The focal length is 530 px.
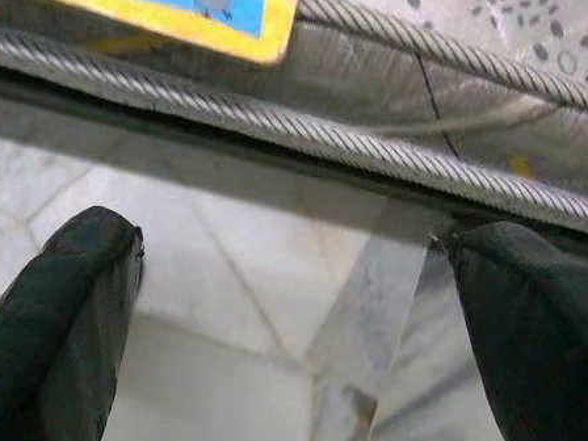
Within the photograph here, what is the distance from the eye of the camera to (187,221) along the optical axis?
2.056 feet

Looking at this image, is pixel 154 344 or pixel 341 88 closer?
pixel 341 88

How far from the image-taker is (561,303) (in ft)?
0.23

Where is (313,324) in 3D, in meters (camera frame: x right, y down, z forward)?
(0.022, 0.132, 0.675)

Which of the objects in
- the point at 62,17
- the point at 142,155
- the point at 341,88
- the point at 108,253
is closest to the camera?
the point at 108,253

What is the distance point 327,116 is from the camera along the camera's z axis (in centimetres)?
27.8

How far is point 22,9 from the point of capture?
22.2 cm

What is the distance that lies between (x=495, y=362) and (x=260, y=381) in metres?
0.61

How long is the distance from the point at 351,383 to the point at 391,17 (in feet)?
1.81

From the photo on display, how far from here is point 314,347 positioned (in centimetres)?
67.9

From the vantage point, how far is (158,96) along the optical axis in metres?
0.27

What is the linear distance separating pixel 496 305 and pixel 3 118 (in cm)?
61.6

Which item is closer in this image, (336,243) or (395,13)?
(395,13)

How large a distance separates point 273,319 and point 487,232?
58.2cm

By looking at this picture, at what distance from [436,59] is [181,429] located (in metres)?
0.56

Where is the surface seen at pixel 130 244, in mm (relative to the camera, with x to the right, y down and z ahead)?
(-28, 4, 90)

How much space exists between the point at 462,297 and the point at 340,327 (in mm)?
595

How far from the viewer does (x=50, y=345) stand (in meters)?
0.06

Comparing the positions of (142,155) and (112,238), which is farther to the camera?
(142,155)

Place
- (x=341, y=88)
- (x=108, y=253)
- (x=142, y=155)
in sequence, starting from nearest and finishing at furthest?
(x=108, y=253) < (x=341, y=88) < (x=142, y=155)

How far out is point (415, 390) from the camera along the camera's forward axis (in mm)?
718

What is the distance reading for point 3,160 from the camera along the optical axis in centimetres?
57.3

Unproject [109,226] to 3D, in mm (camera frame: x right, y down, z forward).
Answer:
(-31, 1, 86)
